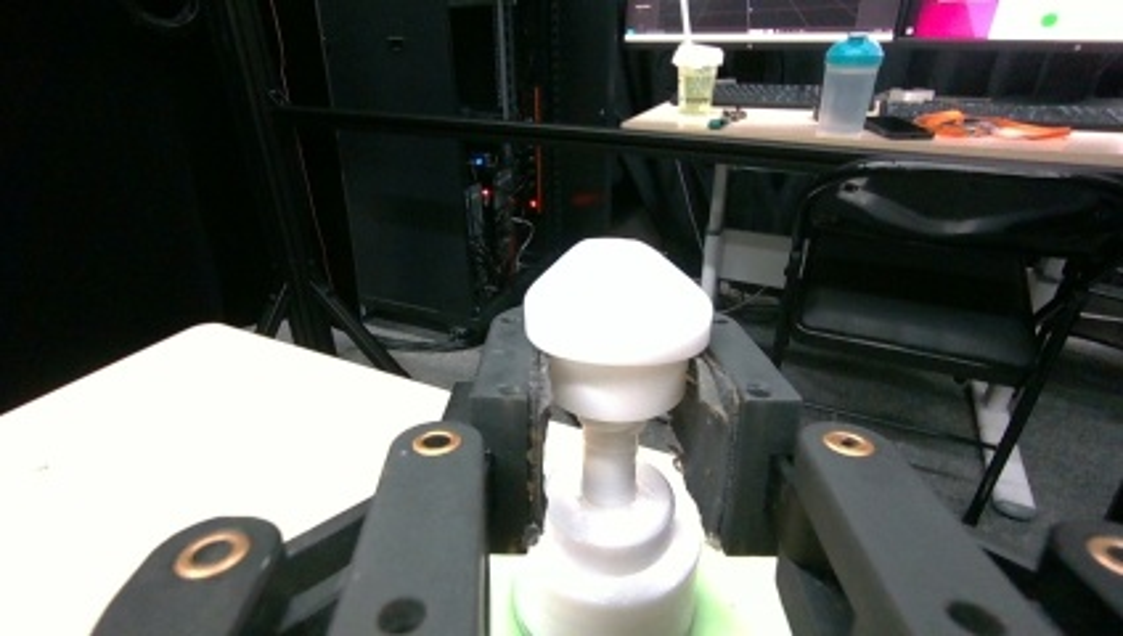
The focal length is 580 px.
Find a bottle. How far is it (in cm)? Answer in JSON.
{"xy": [856, 56], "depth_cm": 93.8}
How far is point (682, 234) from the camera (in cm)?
194.9
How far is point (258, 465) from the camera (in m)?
0.449
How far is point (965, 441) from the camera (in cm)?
111.0
